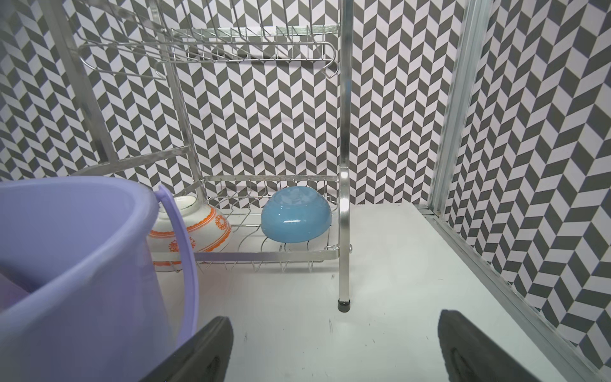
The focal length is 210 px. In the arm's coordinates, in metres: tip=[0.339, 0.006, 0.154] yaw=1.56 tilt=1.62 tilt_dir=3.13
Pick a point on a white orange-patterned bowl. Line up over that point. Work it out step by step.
White orange-patterned bowl: pixel (194, 228)
Going straight down, the gripper lands: below the picture
Error right in the picture ≈ -0.163 m
Error up in the picture ≈ 0.161 m
Picture right, in the arm's axes = (cos(yaw), sin(yaw)) = (cos(1.56), sin(1.56)) = (0.011, 1.000)
Picture up, in the arm's axes = (-sin(yaw), cos(yaw)) = (-1.000, 0.011)
Move = error right × picture right + error up × picture up = -0.163 × (0.011, 1.000) + 0.161 × (-1.000, 0.011) = (-0.163, -0.161) m
Target = tip + move = (0.339, 0.006) + (-0.163, -0.161) = (0.176, -0.155) m
Length of the move = √((-0.163)² + (-0.161)²) = 0.229 m
Lined up to begin with (within 0.02 m)? 0.229 ≥ 0.02, so no
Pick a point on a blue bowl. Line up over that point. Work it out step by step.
Blue bowl: pixel (296, 215)
Going straight down, the gripper lands: below the picture
Error right in the picture ≈ -0.039 m
Error up in the picture ≈ 0.200 m
Picture right, in the arm's axes = (cos(yaw), sin(yaw)) = (cos(1.56), sin(1.56)) = (0.011, 1.000)
Picture up, in the arm's axes = (-sin(yaw), cos(yaw)) = (-1.000, 0.011)
Move = error right × picture right + error up × picture up = -0.039 × (0.011, 1.000) + 0.200 × (-1.000, 0.011) = (-0.200, -0.037) m
Target = tip + move = (0.339, 0.006) + (-0.200, -0.037) = (0.139, -0.031) m
Length of the move = √((-0.200)² + (-0.037)²) = 0.203 m
Lined up to begin with (within 0.02 m)? 0.203 ≥ 0.02, so no
